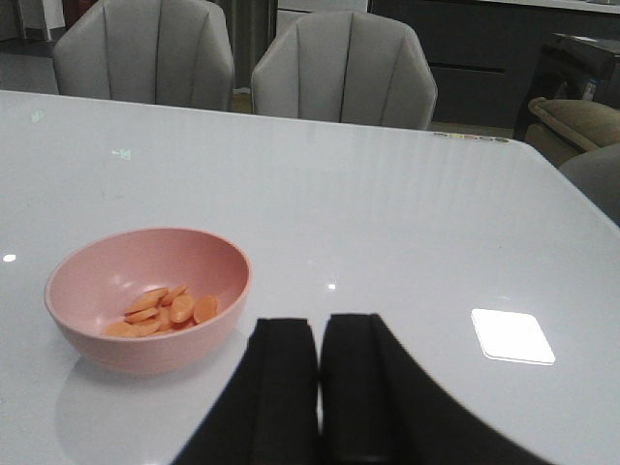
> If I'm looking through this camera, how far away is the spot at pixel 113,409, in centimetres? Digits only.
30.4
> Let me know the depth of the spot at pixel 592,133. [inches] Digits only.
52.4
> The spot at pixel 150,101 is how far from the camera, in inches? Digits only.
54.7
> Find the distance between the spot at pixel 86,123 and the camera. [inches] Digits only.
30.9
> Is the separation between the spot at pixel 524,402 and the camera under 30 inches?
yes
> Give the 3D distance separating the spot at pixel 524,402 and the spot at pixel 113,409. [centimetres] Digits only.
27.7
